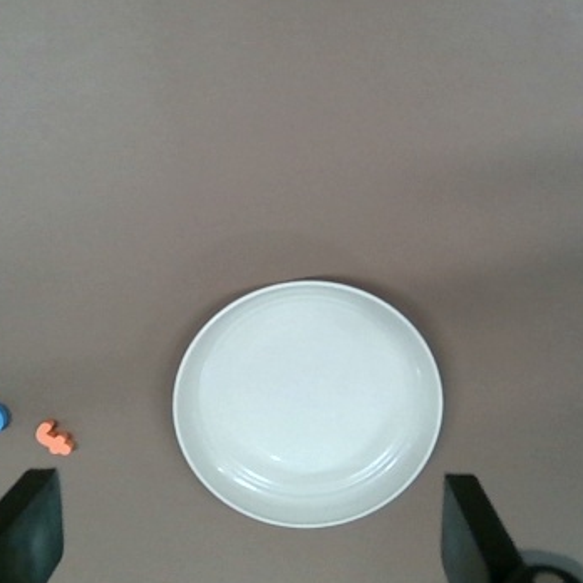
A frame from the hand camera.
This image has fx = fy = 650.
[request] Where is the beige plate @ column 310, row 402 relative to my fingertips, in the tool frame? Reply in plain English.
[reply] It's 2.2 centimeters to the right, 9.4 centimeters down and 32.6 centimeters forward.
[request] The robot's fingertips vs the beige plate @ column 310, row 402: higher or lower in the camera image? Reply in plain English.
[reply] The robot's fingertips are lower in the camera image.
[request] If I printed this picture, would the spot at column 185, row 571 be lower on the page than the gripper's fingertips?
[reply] Yes.
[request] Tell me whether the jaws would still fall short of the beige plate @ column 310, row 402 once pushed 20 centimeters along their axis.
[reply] yes
